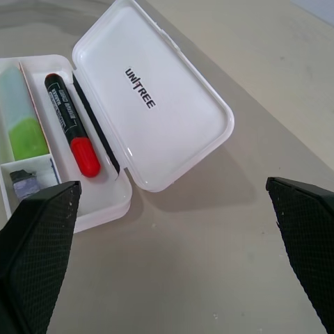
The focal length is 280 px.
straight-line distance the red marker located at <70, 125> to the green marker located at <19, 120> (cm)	4.1
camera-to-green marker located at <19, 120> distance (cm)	21.7
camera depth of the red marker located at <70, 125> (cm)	23.1
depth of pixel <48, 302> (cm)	6.8
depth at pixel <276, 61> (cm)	45.6
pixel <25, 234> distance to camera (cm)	6.0
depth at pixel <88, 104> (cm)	26.0
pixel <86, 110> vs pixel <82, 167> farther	pixel <86, 110>
